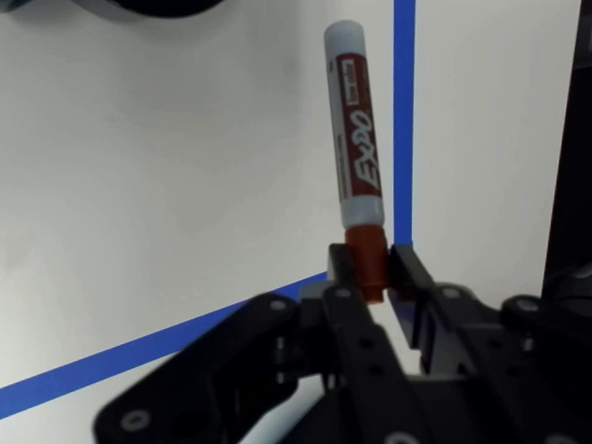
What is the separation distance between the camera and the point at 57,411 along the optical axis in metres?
0.319

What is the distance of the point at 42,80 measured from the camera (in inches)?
9.99

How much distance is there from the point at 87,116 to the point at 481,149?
0.359 m

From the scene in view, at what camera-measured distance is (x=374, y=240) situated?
0.546ft

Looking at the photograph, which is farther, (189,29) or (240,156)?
(240,156)

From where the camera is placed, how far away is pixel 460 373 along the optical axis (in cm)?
10.4

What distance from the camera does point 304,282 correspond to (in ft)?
1.321

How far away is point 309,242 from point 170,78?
176mm

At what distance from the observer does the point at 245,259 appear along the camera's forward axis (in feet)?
1.192

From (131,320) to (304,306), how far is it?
0.238 metres

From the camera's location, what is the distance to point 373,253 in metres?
0.165

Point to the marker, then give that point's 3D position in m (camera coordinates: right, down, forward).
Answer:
[359,129], at (0.025, -0.037, 0.181)

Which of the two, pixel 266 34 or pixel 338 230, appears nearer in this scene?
pixel 266 34

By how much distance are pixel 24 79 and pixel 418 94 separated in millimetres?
295

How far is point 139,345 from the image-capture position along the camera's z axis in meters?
0.337

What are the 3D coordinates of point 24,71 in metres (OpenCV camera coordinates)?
(-0.151, -0.084, 0.248)

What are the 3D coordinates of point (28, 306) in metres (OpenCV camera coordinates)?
(-0.172, 0.054, 0.287)

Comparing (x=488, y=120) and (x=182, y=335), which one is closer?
(x=182, y=335)
